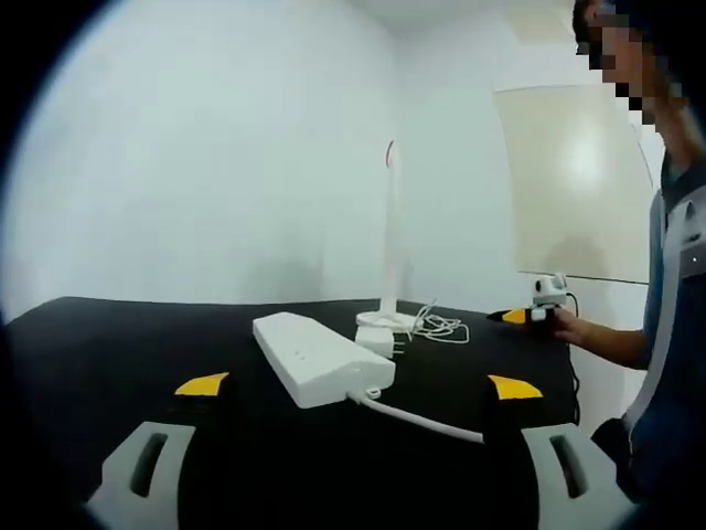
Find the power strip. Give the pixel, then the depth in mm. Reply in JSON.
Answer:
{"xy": [321, 359], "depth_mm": 195}

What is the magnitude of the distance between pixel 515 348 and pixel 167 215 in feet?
2.607

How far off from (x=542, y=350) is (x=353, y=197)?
76.3cm

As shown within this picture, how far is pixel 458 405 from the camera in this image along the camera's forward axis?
0.175 meters

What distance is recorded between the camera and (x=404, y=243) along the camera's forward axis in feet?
3.238

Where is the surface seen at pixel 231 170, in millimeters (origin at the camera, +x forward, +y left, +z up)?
(515, 340, 266)

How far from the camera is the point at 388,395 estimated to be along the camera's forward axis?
0.202 metres

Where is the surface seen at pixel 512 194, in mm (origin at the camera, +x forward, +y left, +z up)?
(676, -554, 271)

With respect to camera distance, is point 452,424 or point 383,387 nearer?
point 452,424

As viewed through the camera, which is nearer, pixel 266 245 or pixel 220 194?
pixel 220 194

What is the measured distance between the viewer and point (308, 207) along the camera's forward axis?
27.77 inches

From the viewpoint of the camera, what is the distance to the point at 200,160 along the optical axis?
17.61 inches

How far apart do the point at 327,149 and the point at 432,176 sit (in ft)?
1.504

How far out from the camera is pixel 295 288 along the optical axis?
68.9 cm

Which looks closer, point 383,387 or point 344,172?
point 383,387

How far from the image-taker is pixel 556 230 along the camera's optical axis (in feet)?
1.851

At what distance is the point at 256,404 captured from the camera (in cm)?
15.5

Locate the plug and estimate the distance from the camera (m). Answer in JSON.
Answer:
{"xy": [380, 340], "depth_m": 0.296}

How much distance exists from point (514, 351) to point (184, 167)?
2.669ft
